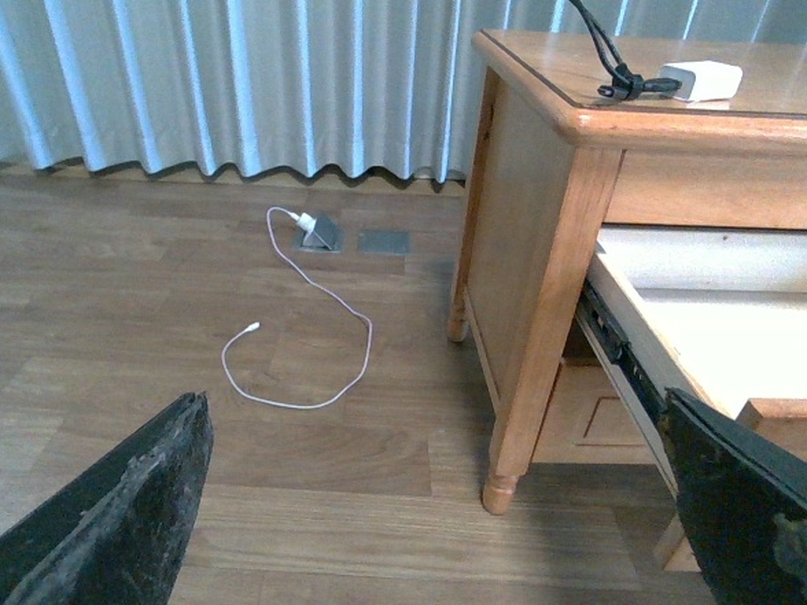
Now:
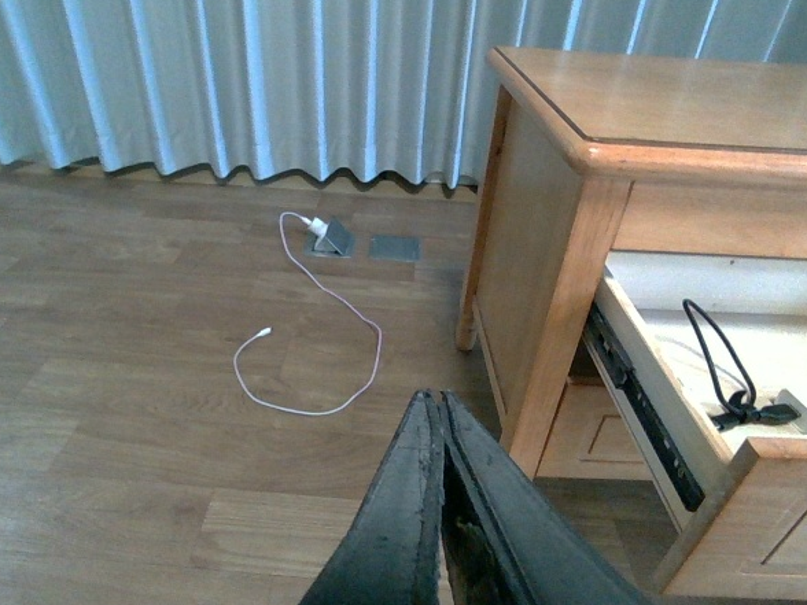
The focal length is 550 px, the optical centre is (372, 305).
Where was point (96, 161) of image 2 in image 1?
[80, 161]
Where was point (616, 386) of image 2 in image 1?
[612, 361]
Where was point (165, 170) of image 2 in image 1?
[151, 169]
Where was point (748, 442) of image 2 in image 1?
[750, 403]
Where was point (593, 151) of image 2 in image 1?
[583, 118]
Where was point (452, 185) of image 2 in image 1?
[440, 180]
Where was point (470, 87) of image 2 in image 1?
[456, 80]
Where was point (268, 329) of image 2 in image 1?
[256, 324]
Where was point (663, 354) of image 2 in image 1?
[659, 326]
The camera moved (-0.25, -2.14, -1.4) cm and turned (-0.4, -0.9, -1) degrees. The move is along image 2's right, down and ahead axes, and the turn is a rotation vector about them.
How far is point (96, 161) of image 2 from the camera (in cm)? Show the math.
Match in image 1: (80, 161)
Lens distortion: small
Without the rotation = (80, 161) rotated by (0.4, 0.9, 1) degrees = (93, 153)
Shift in y = 153 - 161 = -8 px, too small to triangulate
Depth ≈ 169.9 cm
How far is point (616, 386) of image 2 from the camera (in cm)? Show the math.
Match in image 1: (612, 361)
Lens distortion: small
Without the rotation = (612, 361) rotated by (0.4, 0.9, 1) degrees = (621, 362)
Shift in y = 362 - 386 = -24 px
Pixels from centre = 362 - 305 = 57 px
Depth = (focal length × move down - pixels from centre × move ahead) / shift = (550 × (-2.14) - 57 × (-1.4)) / (-24) = (-1177 - (-79.8)) / (-24) = -1097.2 / (-24) = 45.7 cm
